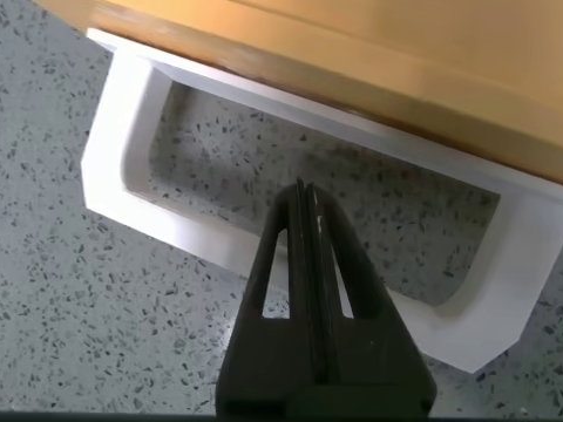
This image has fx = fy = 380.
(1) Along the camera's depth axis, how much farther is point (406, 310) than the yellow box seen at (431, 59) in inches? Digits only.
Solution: 1.4
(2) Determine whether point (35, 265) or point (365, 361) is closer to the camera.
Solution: point (365, 361)
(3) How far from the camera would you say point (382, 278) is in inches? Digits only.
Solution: 6.0
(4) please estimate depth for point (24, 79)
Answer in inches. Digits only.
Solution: 7.1
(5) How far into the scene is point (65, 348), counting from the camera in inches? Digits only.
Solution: 7.0
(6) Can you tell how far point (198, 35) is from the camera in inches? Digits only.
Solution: 3.4
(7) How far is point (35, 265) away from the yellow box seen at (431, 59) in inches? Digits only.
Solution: 7.5
